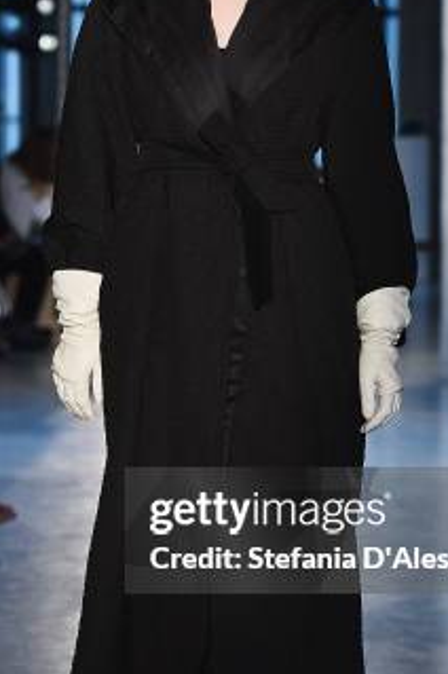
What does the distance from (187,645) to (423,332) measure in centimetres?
1240

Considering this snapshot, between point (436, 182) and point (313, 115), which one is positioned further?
point (436, 182)

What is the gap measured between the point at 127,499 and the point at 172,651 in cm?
25

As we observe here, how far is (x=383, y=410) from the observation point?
3980mm

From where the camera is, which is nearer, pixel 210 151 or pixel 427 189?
pixel 210 151

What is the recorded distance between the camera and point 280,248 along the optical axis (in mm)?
3890

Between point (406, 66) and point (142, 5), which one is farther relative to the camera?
point (406, 66)

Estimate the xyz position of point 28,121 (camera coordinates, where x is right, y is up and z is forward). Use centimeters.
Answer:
(-206, 227, 2643)

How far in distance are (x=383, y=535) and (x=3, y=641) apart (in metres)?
2.23

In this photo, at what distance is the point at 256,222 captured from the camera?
12.6ft

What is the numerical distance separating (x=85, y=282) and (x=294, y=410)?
38 centimetres

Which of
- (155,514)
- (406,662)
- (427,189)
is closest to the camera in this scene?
(155,514)

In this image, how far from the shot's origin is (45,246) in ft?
13.0

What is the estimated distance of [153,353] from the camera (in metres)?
3.92

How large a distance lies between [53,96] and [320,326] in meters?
23.0

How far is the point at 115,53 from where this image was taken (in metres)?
3.97

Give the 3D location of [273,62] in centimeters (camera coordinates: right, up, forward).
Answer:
(8, 43, 392)

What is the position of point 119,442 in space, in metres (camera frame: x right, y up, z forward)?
(-0.16, -0.17, 3.94)

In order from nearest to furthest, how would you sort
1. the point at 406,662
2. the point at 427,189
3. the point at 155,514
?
the point at 155,514
the point at 406,662
the point at 427,189

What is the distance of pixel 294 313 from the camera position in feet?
12.8

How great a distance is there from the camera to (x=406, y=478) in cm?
925

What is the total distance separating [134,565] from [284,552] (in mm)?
241

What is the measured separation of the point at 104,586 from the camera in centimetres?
392
